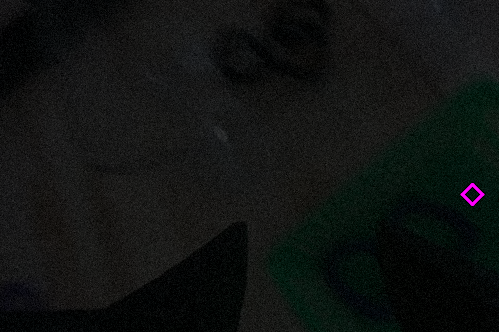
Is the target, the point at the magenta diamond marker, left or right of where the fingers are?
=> Right.
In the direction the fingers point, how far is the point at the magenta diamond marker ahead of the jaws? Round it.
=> 10 cm.
